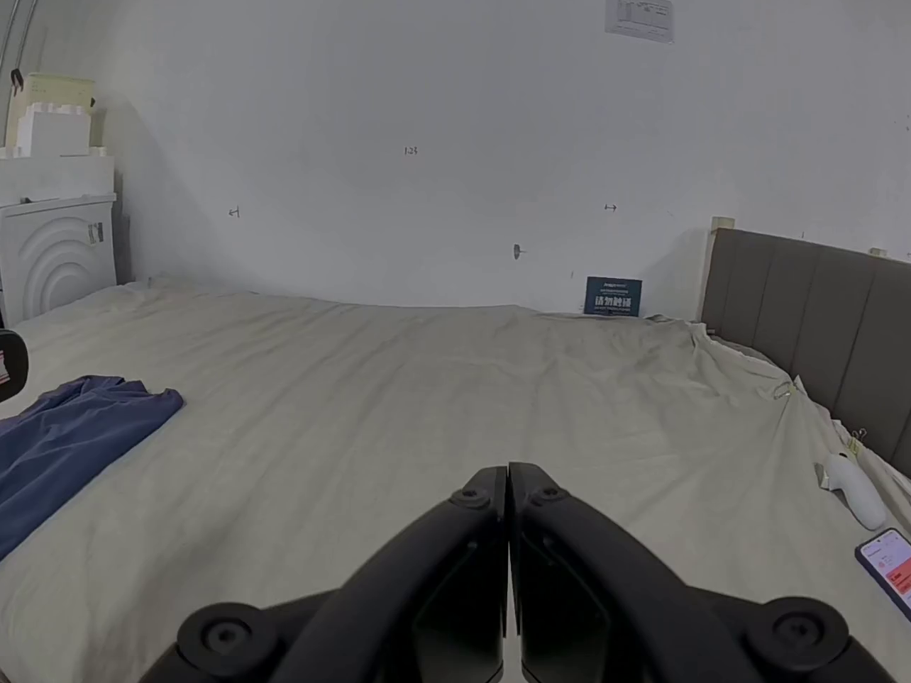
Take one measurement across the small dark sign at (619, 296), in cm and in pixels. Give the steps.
Actual size ~ 17.7 cm
Endpoints: (585, 295), (640, 298)
Size in the image = sqrt((640 - 585)**2 + (298 - 295)**2) = 55 px
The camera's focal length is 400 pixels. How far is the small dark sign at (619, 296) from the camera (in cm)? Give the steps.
Depth = focal length * actual size / size in the image = 400 * 17.7 / 55 = 128.7 cm
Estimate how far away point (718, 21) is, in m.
1.024
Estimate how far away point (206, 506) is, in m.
0.310
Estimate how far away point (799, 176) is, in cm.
114.3
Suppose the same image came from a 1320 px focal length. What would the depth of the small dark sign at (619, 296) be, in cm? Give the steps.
Depth = focal length * actual size / size in the image = 1320 * 17.7 / 55 = 424.8 cm
